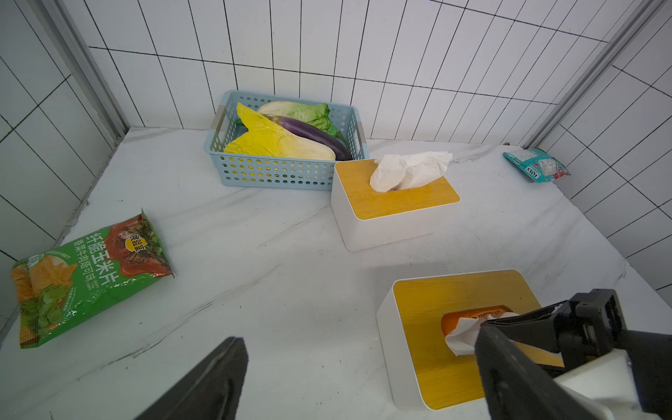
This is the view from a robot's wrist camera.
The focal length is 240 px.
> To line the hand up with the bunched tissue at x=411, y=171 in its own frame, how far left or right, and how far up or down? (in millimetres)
To line the gripper up with the bunched tissue at x=411, y=171 in its own frame, it should move 101 millimetres to the right and 29 millimetres down.
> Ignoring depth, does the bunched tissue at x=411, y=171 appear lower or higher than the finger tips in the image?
The bunched tissue at x=411, y=171 is higher in the image.
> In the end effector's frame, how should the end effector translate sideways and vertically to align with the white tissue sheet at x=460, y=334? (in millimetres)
It's 129 millimetres to the right and 154 millimetres down in the gripper's frame.
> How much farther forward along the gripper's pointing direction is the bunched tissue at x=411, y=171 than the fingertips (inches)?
11.8 inches ahead.
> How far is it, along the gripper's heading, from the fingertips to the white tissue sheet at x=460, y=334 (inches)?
Estimated 4.8 inches.
